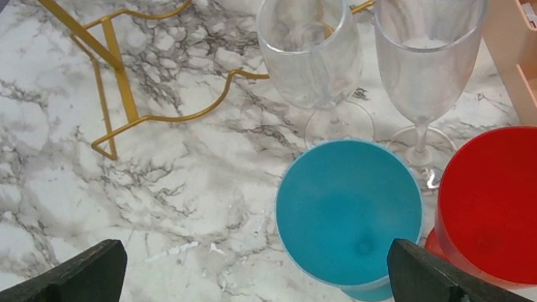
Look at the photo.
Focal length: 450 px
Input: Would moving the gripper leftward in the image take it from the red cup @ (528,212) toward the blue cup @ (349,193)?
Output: Yes.
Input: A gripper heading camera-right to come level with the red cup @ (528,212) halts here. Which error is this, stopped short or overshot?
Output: Stopped short.
